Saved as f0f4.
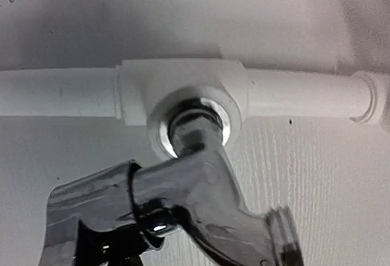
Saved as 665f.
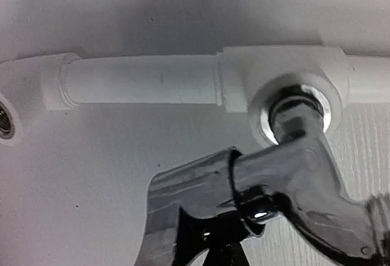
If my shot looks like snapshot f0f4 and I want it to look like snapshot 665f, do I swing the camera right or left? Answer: left
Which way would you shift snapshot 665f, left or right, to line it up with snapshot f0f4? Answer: left
